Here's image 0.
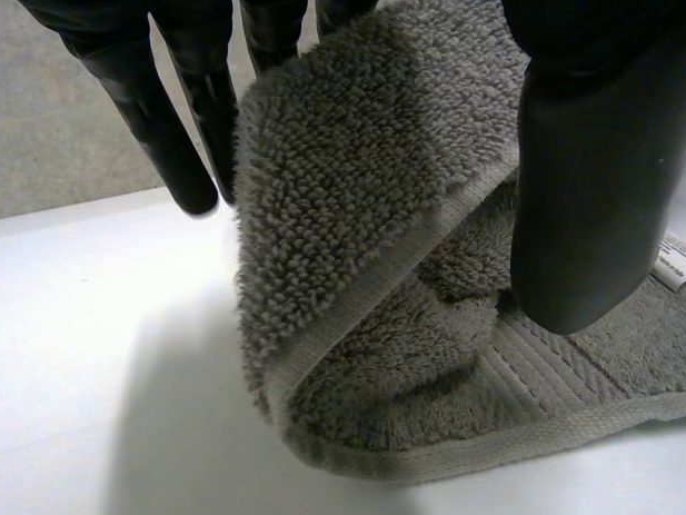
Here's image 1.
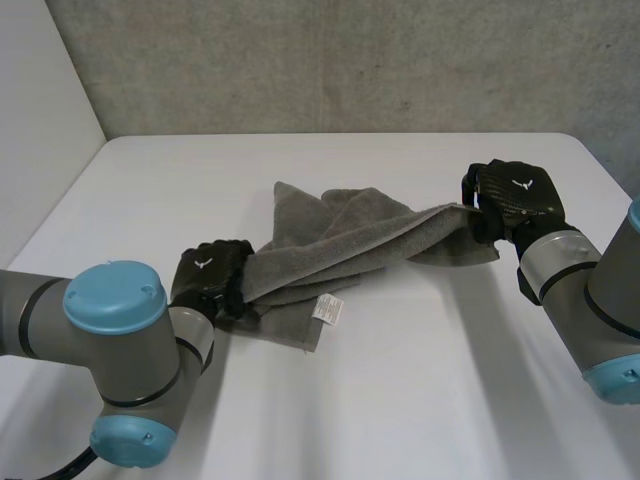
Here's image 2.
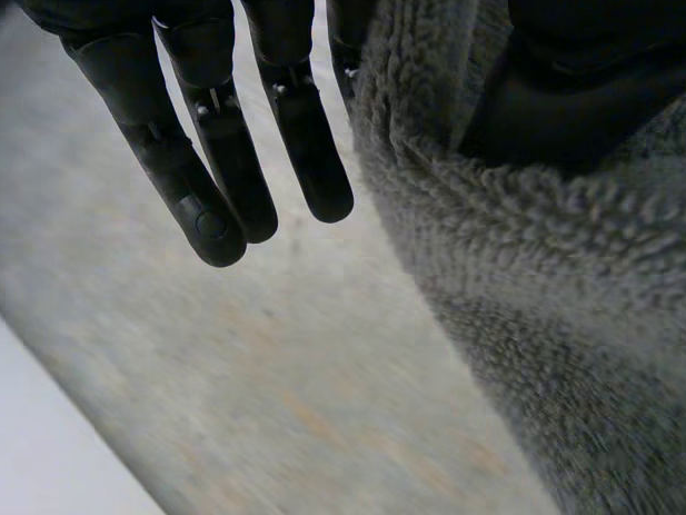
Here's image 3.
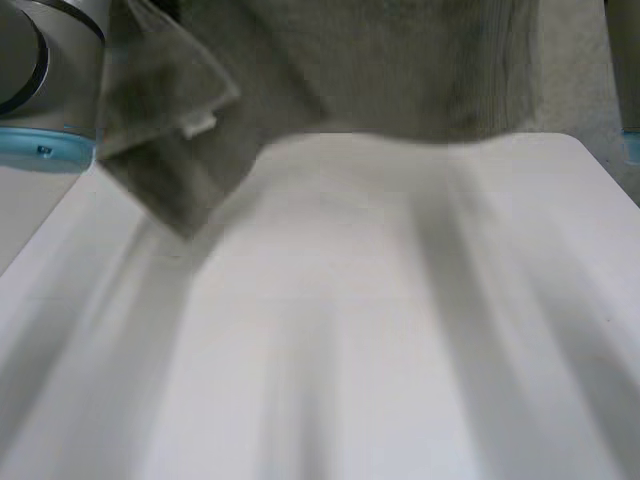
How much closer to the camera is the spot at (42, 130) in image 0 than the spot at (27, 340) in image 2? 7.2 inches
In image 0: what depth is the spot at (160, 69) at about 23.1 inches
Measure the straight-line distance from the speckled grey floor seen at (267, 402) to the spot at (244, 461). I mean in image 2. about 3.3 inches
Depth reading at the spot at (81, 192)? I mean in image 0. about 23.8 inches
